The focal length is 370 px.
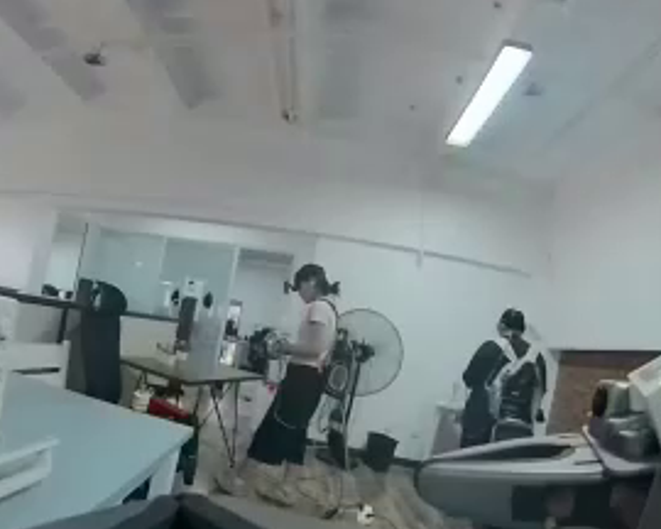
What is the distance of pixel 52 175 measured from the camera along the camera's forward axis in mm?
3605

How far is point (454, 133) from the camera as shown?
314.3cm

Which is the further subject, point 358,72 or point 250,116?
point 250,116

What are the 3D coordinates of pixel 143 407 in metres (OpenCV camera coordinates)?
(-0.872, 0.707, 1.552)

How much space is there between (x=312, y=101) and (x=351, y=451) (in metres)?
3.506

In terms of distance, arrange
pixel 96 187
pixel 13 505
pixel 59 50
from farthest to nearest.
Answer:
pixel 96 187, pixel 59 50, pixel 13 505

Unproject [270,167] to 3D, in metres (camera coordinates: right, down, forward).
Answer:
(-0.600, -1.051, 4.011)

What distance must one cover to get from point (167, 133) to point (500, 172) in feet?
12.376

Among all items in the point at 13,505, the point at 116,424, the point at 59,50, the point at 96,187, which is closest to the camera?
the point at 13,505

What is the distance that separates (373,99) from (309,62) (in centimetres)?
82.9

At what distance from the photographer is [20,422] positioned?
21.14 inches

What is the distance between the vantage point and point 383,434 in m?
3.519

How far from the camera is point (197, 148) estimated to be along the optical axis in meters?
3.949

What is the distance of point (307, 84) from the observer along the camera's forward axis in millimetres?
3542

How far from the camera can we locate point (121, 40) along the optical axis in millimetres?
2970

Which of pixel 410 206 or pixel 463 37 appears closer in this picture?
pixel 463 37

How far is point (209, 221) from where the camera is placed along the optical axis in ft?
12.610

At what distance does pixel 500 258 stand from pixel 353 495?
284.1cm

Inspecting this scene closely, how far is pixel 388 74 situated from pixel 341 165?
41.02 inches

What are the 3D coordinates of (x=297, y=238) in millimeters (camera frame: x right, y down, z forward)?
(-343, -279, 4099)

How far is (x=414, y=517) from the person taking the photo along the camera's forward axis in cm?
238.9

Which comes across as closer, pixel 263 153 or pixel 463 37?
pixel 463 37

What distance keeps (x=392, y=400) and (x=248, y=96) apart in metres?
3.510
